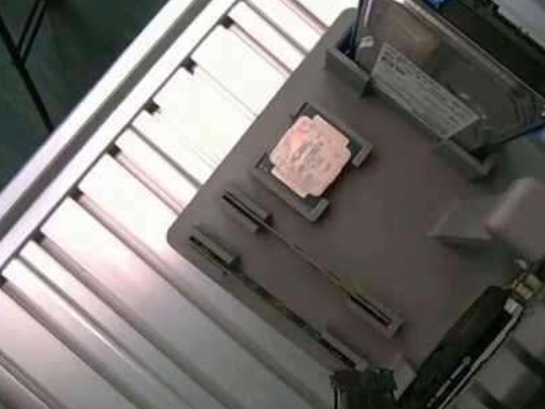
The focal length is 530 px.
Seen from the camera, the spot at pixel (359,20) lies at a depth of 27.7 centimeters.
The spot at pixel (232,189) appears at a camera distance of 34.3 centimeters.
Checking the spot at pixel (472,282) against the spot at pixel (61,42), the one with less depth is the spot at pixel (472,282).
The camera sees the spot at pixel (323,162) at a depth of 34.6 centimeters.
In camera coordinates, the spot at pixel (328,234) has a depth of 35.5 centimeters.
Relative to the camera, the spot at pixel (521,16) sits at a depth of 36.2 centimeters.
